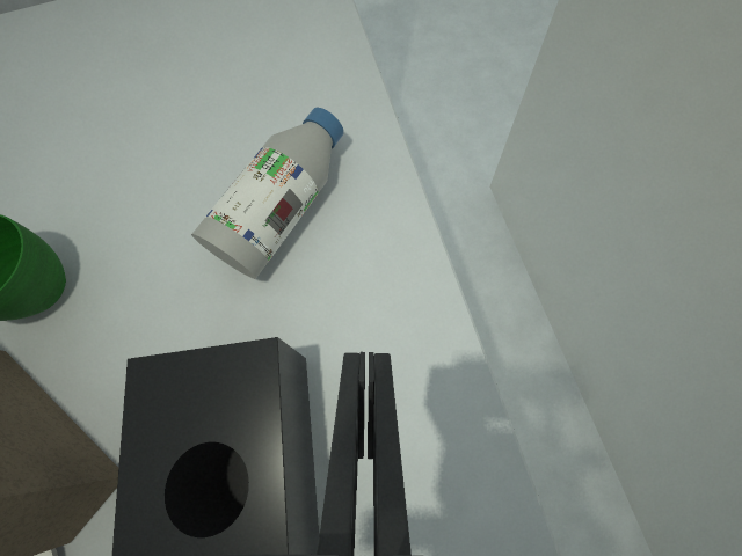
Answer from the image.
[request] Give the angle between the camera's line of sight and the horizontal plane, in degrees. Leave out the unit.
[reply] 69
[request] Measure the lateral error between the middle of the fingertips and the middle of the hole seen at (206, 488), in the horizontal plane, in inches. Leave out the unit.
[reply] 4
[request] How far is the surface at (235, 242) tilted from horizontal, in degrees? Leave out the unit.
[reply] 32
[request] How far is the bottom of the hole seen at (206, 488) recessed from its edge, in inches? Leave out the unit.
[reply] 3
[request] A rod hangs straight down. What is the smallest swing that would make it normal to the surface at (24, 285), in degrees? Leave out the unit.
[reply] 87
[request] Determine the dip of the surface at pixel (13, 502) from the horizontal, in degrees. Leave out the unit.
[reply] 90
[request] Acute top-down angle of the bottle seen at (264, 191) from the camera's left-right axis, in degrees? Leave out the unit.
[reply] 59
